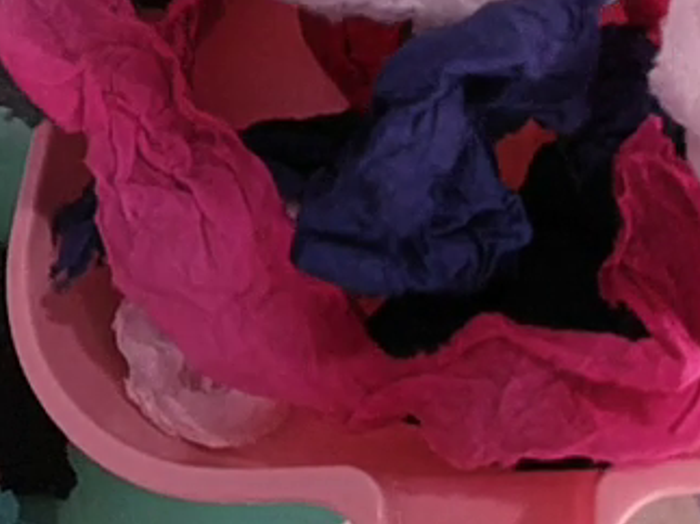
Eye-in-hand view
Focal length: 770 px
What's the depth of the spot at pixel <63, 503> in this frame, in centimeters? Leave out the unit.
33.5
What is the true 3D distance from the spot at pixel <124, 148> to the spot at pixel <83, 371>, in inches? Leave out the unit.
1.2
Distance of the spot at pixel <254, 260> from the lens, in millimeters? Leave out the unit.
90
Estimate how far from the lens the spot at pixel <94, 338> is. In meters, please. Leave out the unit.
0.106
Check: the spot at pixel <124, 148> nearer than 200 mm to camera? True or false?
True.
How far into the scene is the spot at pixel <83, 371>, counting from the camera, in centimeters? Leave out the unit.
10.0
